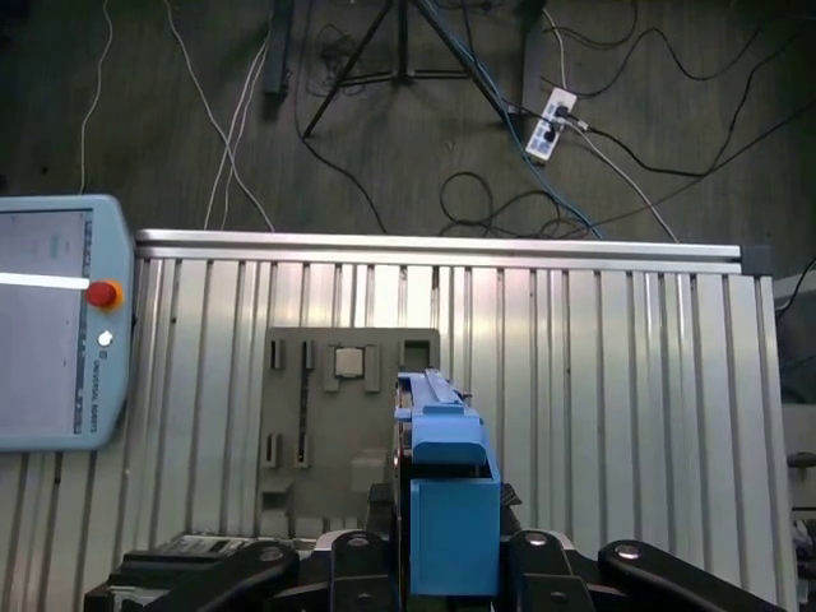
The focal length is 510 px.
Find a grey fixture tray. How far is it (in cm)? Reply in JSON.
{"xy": [295, 422], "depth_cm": 58.5}
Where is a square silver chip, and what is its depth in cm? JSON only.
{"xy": [351, 367], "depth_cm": 58.7}
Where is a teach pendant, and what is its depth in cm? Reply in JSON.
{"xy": [51, 320], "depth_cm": 57.9}
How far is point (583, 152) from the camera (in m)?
1.53
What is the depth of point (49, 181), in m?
1.53
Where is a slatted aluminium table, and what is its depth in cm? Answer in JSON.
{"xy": [612, 384], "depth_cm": 60.3}
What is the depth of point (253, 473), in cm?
58.6
